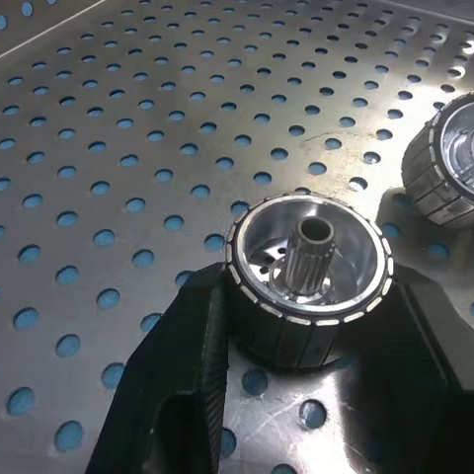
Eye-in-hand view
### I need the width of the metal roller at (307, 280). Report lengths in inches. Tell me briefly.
The metal roller at (307, 280) measures 1.5 in across.

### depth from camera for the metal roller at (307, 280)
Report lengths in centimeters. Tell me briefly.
The depth of the metal roller at (307, 280) is 8.9 cm.

